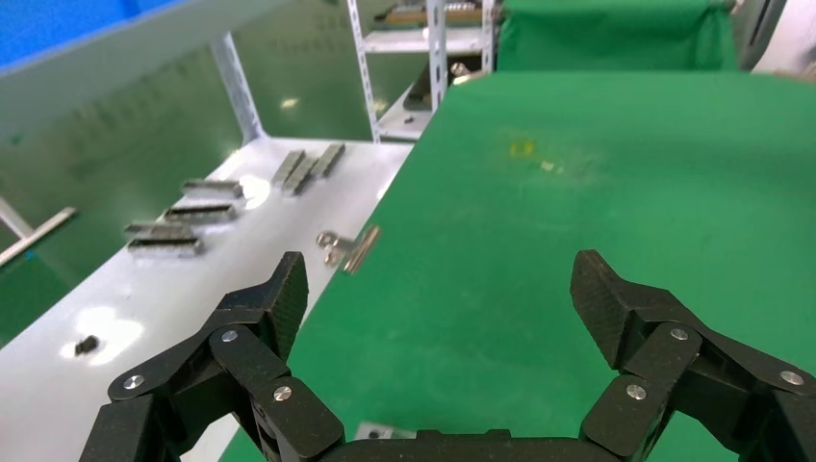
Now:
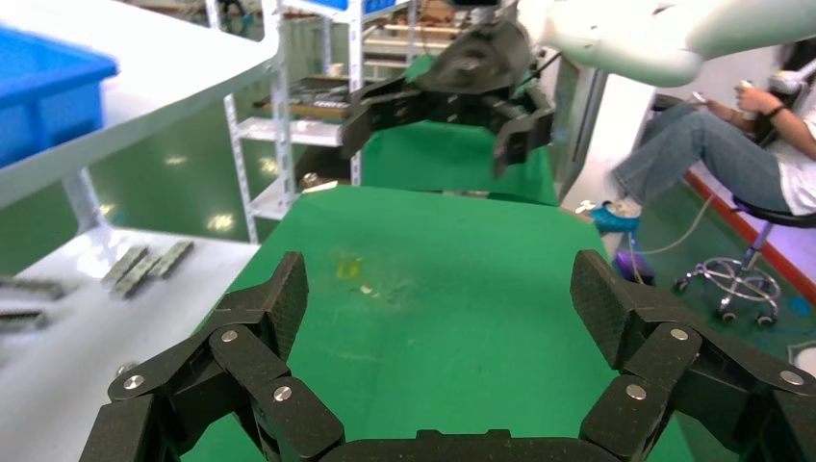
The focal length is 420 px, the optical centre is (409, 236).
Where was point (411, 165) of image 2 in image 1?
[551, 61]
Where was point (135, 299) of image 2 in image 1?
[303, 195]
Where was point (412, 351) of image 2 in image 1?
[616, 222]
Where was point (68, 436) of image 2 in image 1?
hidden
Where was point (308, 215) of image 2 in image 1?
[464, 101]
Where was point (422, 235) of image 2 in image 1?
[598, 112]
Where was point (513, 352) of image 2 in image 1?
[746, 223]
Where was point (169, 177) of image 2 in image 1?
[294, 112]
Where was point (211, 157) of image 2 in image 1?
[328, 90]
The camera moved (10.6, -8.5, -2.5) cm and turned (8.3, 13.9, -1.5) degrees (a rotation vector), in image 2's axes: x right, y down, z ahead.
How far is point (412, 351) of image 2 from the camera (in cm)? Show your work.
Match in image 1: (616, 222)
Lens distortion: small
Without the rotation = (616, 222) rotated by (-8.3, -13.9, 1.5) degrees = (501, 286)
Disparity in x = 501 - 412 = 89 px
Pixels from centre = 501 - 409 = 92 px
Depth = (focal length × move right - pixels from centre × move ahead) / disparity = (420 × 10.6 - 92 × (-2.5)) / 89 = (4452 - (-230)) / 89 = 4682 / 89 = 52.6 cm
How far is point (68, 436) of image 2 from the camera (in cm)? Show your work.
Match in image 1: hidden, so can't triangulate
Estimated depth ≈ 51.6 cm
